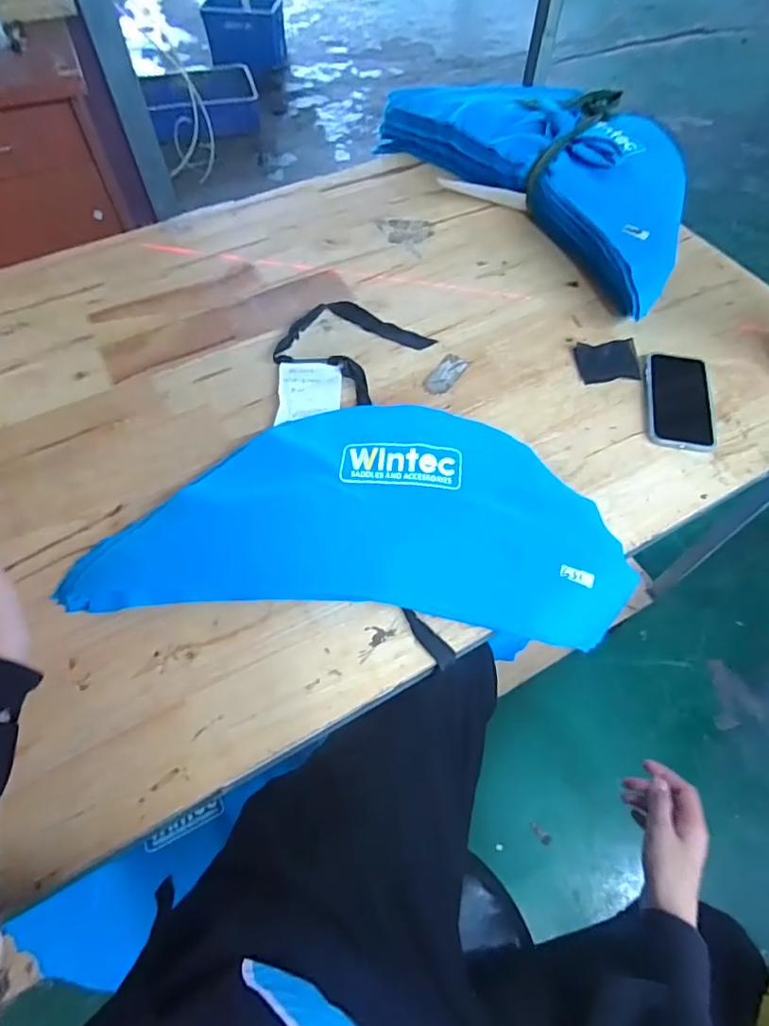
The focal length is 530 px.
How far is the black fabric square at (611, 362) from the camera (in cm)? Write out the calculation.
Edges: (574, 364), (639, 358)
Real span parallel to the image plane: about 8.3 cm
Span in pixels = sqrt((639 - 574)^2 + (364 - 358)^2) = 65 px
Distance from the camera = focal length * real span / span in pixels = 530 * 8.3 / 65 = 67.7 cm
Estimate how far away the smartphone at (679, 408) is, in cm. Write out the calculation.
Edges: (679, 356), (679, 448)
Real span parallel to the image plane: about 11.1 cm
Span in pixels = 448 - 356 = 92 px
Distance from the camera = focal length * real span / span in pixels = 530 * 11.1 / 92 = 63.9 cm
